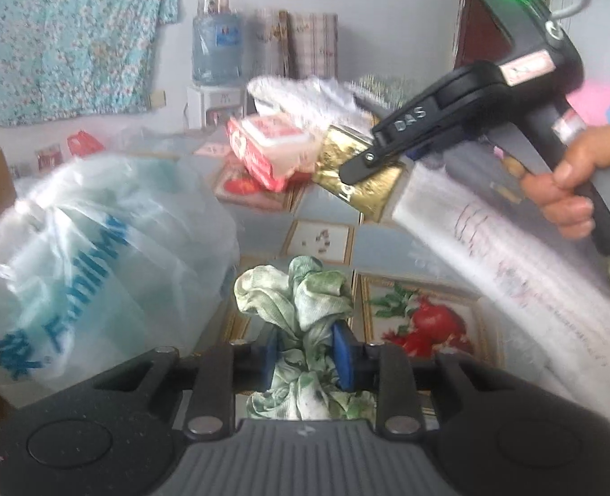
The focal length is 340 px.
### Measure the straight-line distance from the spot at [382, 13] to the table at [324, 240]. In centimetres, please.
around 215.6cm

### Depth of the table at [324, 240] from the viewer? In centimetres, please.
around 32.3cm

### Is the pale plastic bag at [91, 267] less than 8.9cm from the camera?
nope

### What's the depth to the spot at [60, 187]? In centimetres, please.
around 17.9cm

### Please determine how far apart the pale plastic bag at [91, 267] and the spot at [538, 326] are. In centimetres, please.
around 33.1cm

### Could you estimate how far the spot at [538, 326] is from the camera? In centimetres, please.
around 23.4cm

